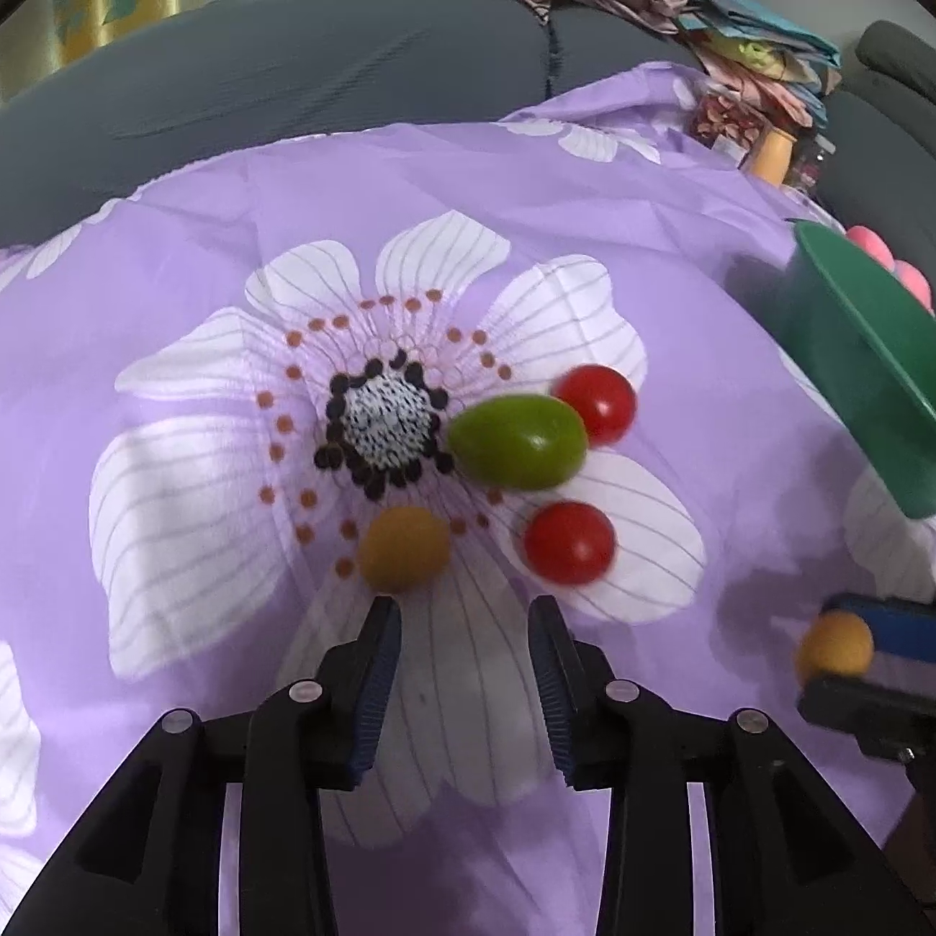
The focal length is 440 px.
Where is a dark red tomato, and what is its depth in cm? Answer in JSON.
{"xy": [570, 541], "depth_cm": 12.9}
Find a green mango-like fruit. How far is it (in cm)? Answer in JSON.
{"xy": [522, 440], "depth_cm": 13.8}
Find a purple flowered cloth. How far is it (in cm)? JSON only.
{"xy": [162, 424], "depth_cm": 12.3}
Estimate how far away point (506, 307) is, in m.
0.167
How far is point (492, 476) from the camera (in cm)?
14.4
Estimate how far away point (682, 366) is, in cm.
18.0
